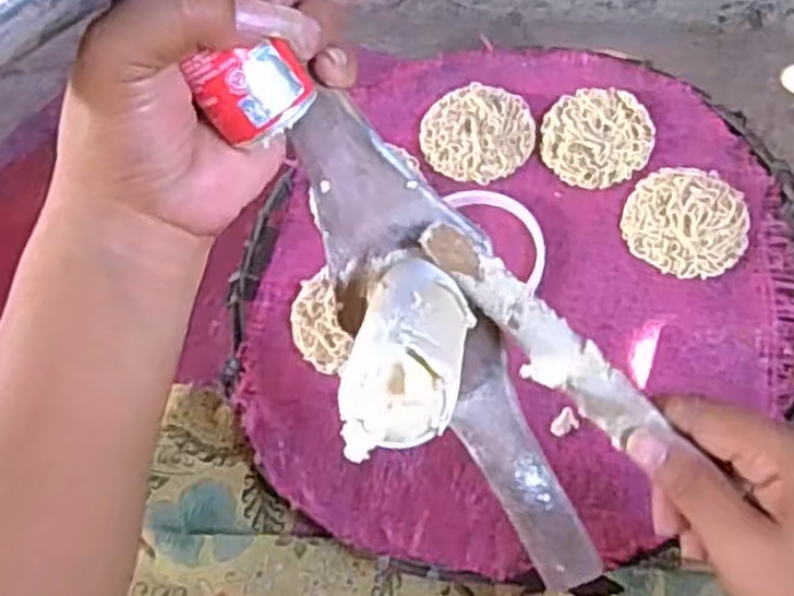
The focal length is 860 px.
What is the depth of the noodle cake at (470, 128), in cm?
58.8
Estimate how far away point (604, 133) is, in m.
0.577
